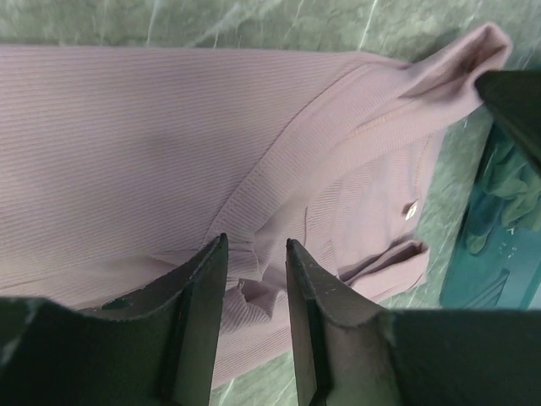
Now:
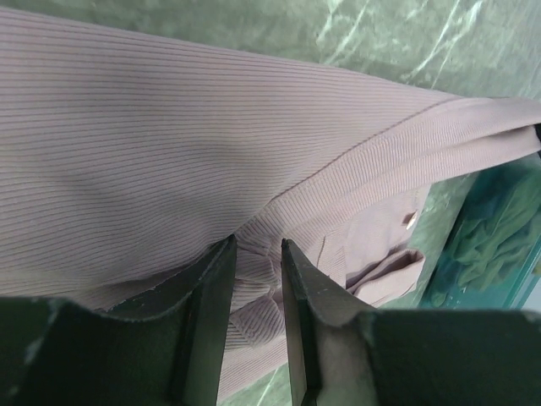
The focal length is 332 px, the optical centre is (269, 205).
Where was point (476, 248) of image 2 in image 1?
[518, 176]
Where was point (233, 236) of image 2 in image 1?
moved
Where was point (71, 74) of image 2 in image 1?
out of view
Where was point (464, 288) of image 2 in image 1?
[512, 228]
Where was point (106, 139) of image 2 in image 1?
out of view
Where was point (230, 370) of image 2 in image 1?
hidden
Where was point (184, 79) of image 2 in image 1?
out of view
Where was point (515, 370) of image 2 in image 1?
on the gripper
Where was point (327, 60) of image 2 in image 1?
out of view
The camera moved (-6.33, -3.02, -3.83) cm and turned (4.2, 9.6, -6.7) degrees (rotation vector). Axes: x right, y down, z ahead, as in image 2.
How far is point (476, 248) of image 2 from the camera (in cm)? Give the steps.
In image 1: (518, 176)
Lens distortion: small
Without the rotation = (518, 176) rotated by (-4.2, -9.6, 6.7) degrees = (440, 225)
Parallax in x = 440 − 476 = -36 px
Pixels from centre = 440 − 269 = 171 px
Depth = (focal length × move right − pixels from centre × move ahead) ÷ parallax = (332 × (-6.33) − 171 × (-3.83)) ÷ (-36) = (-2101.56 − (-654.93)) ÷ (-36) = -1446.63 ÷ (-36) = 40.2 cm
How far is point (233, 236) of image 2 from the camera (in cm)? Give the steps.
In image 1: it moved, so can't triangulate
Depth ≈ 14.5 cm
